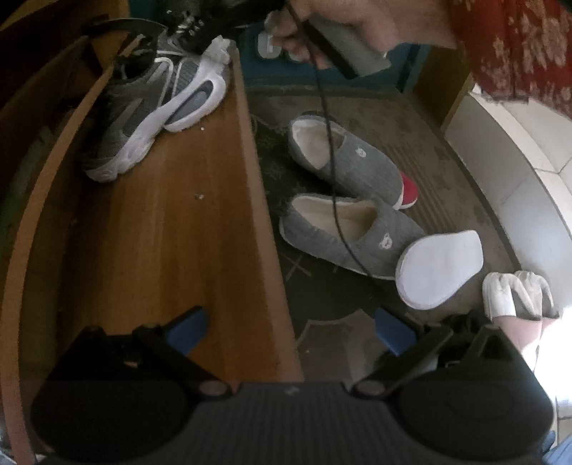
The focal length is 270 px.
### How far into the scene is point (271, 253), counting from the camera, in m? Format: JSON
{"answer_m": 0.173}

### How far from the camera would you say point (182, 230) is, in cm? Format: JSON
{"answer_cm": 19.9}

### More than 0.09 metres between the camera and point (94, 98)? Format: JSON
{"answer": true}

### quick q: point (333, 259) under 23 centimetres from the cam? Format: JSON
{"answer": false}

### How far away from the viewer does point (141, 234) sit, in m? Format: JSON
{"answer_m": 0.218}

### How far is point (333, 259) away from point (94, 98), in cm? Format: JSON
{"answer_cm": 37.4}

